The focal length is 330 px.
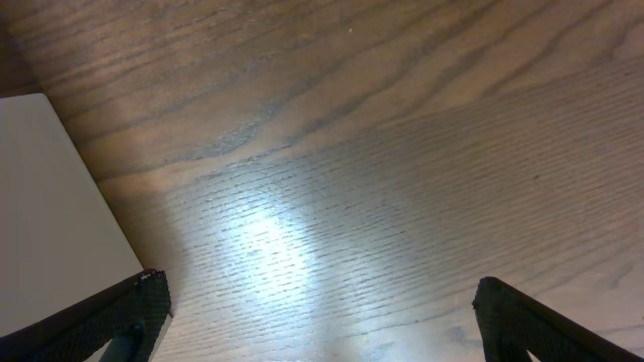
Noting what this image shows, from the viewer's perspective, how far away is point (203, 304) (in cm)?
25.4

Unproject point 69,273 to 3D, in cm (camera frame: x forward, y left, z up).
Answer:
(18.1, 13.9, -5.2)

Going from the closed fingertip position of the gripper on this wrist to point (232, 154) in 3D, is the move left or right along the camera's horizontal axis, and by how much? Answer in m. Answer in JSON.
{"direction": "left", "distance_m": 0.056}

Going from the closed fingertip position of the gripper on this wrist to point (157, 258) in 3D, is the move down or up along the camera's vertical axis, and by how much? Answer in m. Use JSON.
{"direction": "down", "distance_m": 0.024}

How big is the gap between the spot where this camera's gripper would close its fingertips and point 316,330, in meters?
0.192

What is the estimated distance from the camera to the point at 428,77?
19.6cm

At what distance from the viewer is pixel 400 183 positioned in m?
0.221

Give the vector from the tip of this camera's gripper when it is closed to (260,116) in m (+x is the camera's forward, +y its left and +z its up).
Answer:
(0.108, 0.036, 0.074)

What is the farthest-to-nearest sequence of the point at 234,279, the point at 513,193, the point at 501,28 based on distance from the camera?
1. the point at 234,279
2. the point at 513,193
3. the point at 501,28

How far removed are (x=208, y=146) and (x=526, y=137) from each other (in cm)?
20.6

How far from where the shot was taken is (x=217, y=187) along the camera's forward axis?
0.220 m

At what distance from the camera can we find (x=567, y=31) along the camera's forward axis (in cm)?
18.8

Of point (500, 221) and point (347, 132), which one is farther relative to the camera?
point (500, 221)

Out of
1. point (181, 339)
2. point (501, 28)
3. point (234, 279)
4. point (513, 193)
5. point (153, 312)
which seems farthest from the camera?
point (181, 339)

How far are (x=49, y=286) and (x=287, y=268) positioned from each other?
13.9cm

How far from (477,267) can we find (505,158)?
8.7 centimetres

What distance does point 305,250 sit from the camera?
23.8 centimetres

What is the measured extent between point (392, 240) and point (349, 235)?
3.2 centimetres

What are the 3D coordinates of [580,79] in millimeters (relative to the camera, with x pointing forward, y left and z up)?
(198, -160, 61)

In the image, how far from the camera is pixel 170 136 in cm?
20.7

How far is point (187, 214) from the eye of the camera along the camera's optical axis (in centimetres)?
22.7

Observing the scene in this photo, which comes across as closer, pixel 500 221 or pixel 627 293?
pixel 500 221

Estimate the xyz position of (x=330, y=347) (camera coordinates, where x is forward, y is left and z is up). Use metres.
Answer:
(0.272, -0.010, -0.140)

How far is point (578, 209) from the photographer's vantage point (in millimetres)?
229

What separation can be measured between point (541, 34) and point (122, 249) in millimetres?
300

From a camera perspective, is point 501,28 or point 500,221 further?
point 500,221

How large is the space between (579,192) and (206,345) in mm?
306
